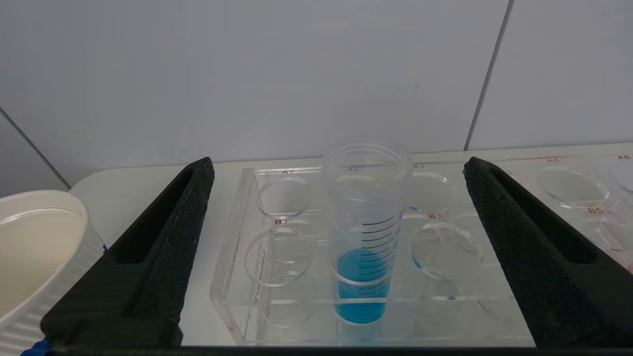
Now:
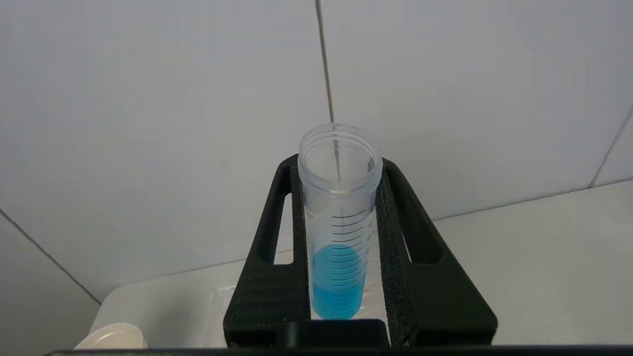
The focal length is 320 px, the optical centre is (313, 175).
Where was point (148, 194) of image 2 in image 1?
out of view
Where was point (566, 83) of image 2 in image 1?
out of view
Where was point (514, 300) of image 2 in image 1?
out of view
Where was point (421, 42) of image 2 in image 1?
out of view
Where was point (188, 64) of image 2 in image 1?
out of view
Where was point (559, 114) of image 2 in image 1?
out of view
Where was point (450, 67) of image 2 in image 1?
out of view
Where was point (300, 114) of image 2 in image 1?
out of view
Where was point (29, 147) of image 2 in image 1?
out of view
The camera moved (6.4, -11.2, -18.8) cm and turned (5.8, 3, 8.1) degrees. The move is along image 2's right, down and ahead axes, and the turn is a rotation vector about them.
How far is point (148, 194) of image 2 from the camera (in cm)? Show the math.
In image 1: out of view, so can't triangulate
Depth by eye: about 39.5 cm
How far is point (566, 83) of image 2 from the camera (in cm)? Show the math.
In image 1: out of view, so can't triangulate
Depth by eye: about 37.9 cm
